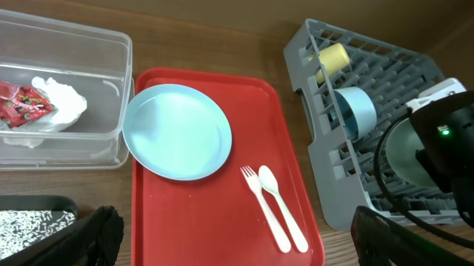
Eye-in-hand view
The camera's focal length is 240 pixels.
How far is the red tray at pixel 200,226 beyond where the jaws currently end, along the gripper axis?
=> Estimated 19.4cm.
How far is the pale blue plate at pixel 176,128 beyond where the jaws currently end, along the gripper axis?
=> Estimated 32.1cm.
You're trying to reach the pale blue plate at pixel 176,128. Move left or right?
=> Should be left.
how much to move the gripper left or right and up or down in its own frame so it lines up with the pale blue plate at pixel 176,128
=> It's 10.8cm to the left and 10.9cm down in the gripper's frame.
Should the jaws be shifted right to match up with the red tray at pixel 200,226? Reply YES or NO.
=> NO
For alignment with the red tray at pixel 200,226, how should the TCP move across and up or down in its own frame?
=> To line the gripper up with the red tray at pixel 200,226 in its own frame, it should move 5.5cm to the left and 21.6cm down.
